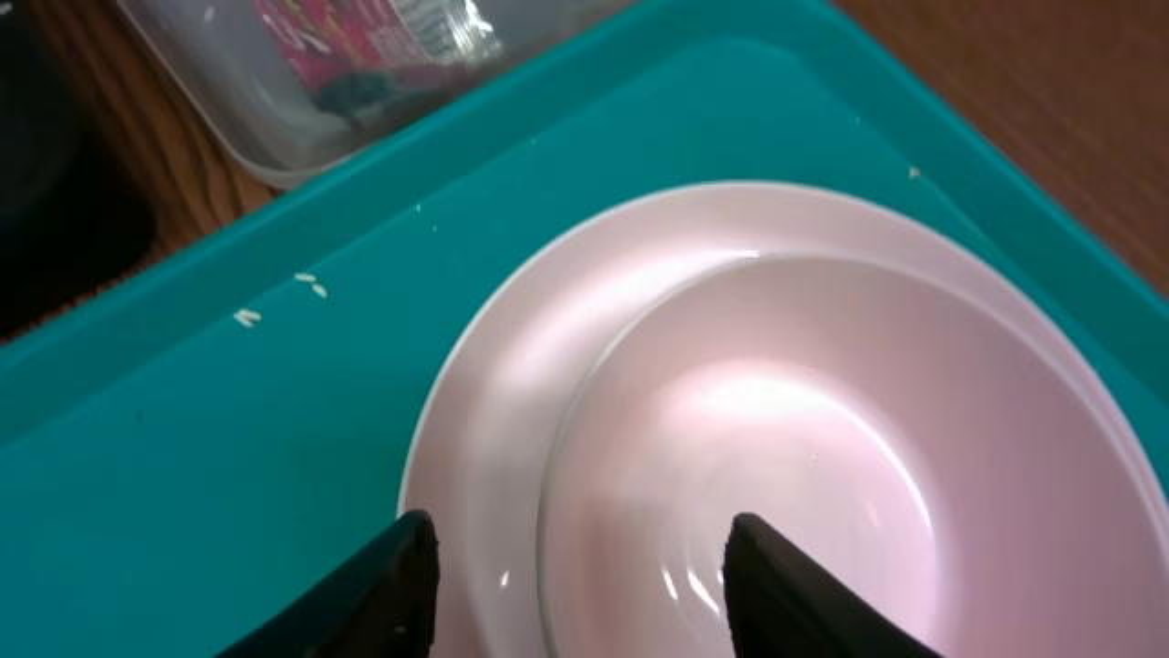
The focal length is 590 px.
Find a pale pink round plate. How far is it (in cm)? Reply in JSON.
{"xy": [486, 439], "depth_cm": 14.5}
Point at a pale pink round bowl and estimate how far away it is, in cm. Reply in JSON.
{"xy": [824, 456], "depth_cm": 16.3}
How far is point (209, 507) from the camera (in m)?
0.150
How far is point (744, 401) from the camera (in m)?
0.165
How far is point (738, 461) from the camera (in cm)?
16.1
